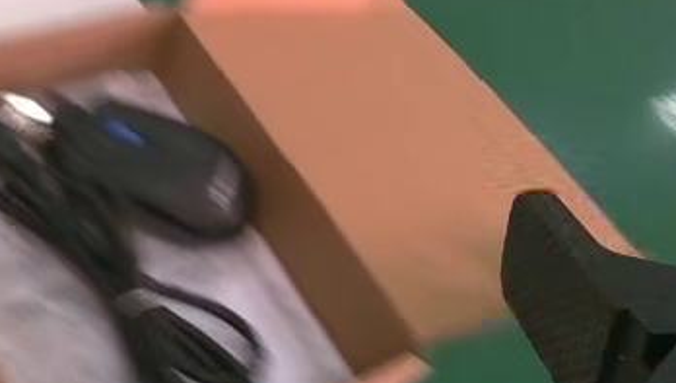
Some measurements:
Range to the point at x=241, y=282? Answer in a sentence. Measured from the camera, the point at x=241, y=282 is 41.6 centimetres away.
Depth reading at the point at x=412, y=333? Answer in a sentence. As far as I can tell, the point at x=412, y=333 is 39.1 centimetres from the camera.
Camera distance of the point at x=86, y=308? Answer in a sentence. The point at x=86, y=308 is at a depth of 36.5 centimetres.
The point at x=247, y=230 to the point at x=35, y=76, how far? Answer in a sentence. Taking depth into account, the point at x=247, y=230 and the point at x=35, y=76 are 13.5 centimetres apart.
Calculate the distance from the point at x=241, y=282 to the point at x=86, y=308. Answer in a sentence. A straight line from the point at x=241, y=282 to the point at x=86, y=308 would be 8.2 centimetres long.
